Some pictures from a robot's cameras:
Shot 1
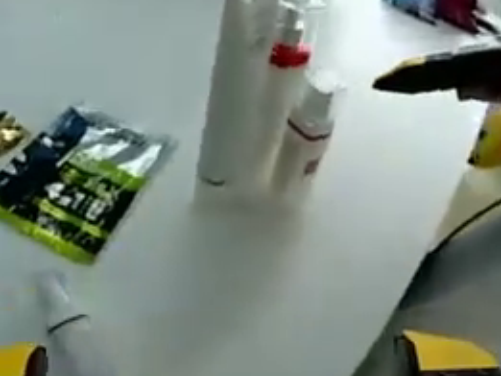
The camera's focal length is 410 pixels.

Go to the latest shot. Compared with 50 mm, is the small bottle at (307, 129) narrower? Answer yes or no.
Yes
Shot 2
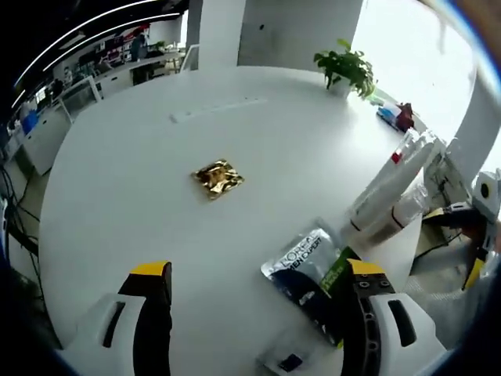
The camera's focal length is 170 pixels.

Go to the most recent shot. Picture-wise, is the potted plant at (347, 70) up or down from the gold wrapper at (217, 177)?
Up
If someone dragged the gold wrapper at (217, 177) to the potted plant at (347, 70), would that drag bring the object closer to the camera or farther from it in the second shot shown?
Farther
